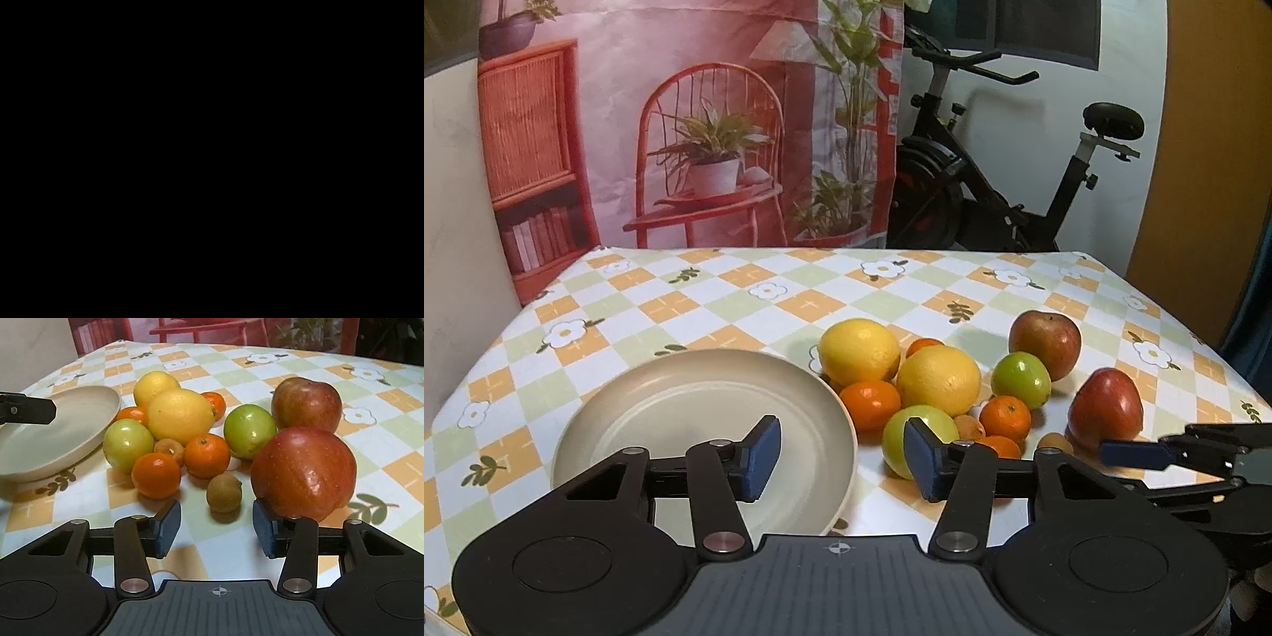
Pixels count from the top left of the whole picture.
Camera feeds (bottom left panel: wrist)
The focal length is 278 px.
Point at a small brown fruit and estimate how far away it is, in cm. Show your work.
Position in the image: (224, 493)
Edges: (224, 472), (224, 513)
Span in the image = 513 - 472 = 41 px
True span ~ 2.9 cm
Distance from the camera = focal length * true span / span in the image = 278 * 2.9 / 41 = 19.7 cm
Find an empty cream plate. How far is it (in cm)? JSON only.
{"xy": [43, 447], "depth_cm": 29.2}
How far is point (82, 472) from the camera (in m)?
0.253
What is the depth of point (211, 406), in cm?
25.7
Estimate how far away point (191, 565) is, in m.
0.165
